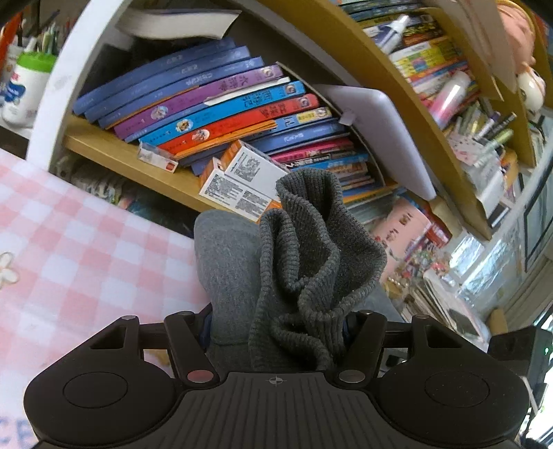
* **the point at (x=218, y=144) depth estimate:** 12.0 inches
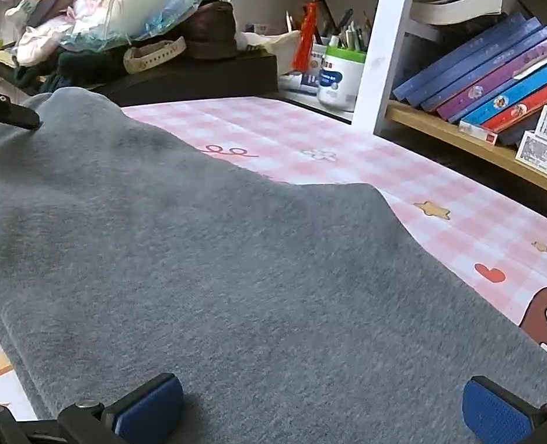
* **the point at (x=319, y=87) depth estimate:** 27.5 inches
